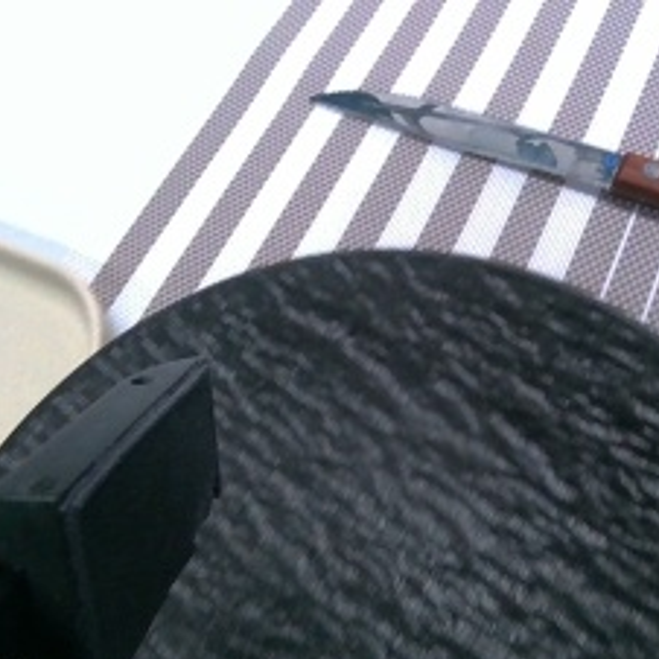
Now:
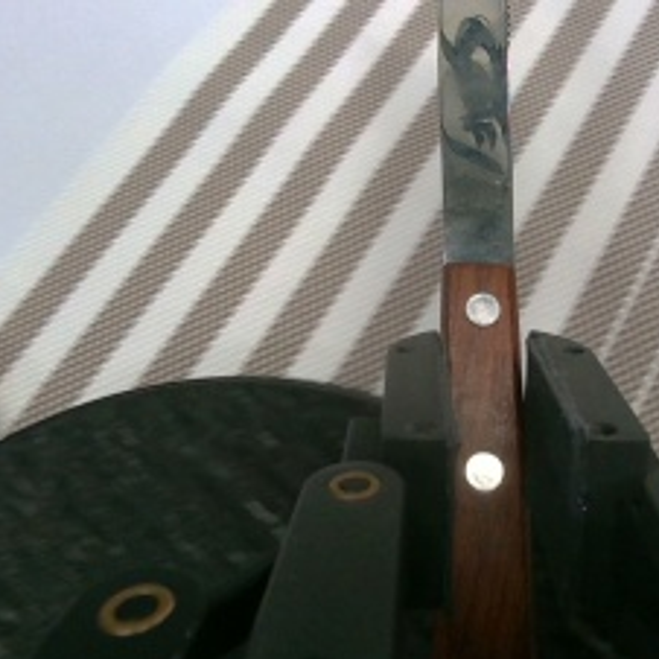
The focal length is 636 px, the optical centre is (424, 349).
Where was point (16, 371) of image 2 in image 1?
[128, 290]
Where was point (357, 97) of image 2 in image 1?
[392, 46]
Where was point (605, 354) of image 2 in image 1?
[629, 224]
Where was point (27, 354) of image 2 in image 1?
[136, 275]
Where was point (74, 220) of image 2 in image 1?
[160, 166]
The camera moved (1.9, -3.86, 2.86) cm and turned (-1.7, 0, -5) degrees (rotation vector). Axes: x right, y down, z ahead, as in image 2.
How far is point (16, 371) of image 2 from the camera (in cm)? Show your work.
In image 1: (128, 290)
Lens distortion: small
With the camera's turn undone = (128, 290) rotated by (1.7, 0, 5) degrees = (134, 245)
Disparity in y = 245 - 371 = -126 px
Pixels from centre = 245 - 349 = -104 px
Depth = (focal length * move down - pixels from centre * move ahead) / disparity = (636 * (-3.86) - (-104) * 2.86) / (-126) = (-2454.96 - (-297.44)) / (-126) = -2157.52 / (-126) = 17.1 cm
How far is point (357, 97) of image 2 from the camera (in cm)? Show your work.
In image 1: (392, 46)
Lens distortion: small
With the camera's turn undone = (392, 46) rotated by (1.7, 0, 5) degrees = (419, 21)
Disparity in y = 21 - 97 = -76 px
Pixels from centre = 21 - 349 = -328 px
Depth = (focal length * move down - pixels from centre * move ahead) / disparity = (636 * (-3.86) - (-328) * 2.86) / (-76) = (-2454.96 - (-938.08)) / (-76) = -1516.88 / (-76) = 20.0 cm
